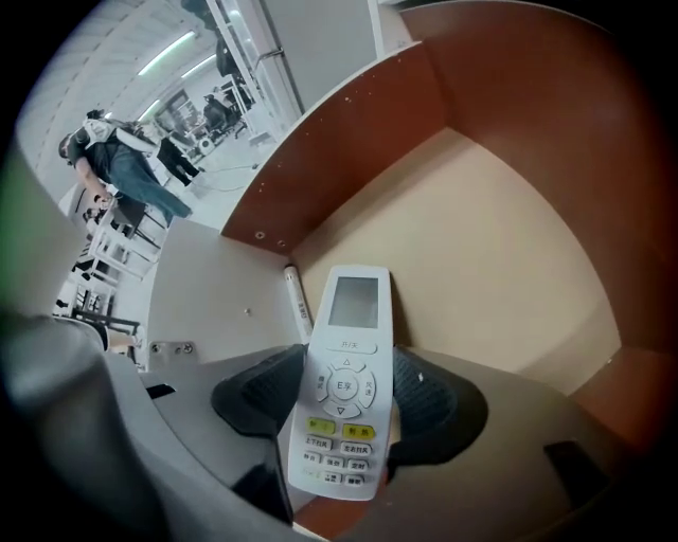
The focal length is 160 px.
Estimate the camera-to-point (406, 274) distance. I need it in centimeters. ~13.6 cm.
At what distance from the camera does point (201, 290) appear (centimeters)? ~11.6 cm.
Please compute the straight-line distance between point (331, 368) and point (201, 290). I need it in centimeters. ~13.3 cm.
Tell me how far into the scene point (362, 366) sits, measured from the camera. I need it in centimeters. ~8.4 cm.
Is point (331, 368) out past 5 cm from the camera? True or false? True.
